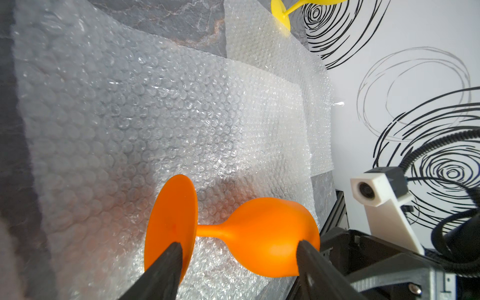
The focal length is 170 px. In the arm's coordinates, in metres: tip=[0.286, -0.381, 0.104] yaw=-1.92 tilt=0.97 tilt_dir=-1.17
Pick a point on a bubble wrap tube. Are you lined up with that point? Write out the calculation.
Bubble wrap tube: at (139, 109)
Where the gripper would land if it went straight down: (170, 219)
Gap right in the picture ≈ -0.032 m
Gap up in the picture ≈ 0.088 m
Picture right, in the arm's axes = (cos(yaw), sin(yaw)) = (cos(-1.92), sin(-1.92)) = (-0.342, -0.940)
Picture up, in the arm's axes = (-sin(yaw), cos(yaw)) = (0.940, -0.342)
Move = gap right × picture right + gap up × picture up = -0.032 × (-0.342, -0.940) + 0.088 × (0.940, -0.342) = (0.094, 0.000) m
Target = tip + move = (0.286, -0.381) + (0.094, 0.000) = (0.380, -0.381) m
Distance to move = √(0.094² + 0.000²) = 0.094 m
Lined up (within 0.02 m)? 0.094 ≥ 0.02, so no
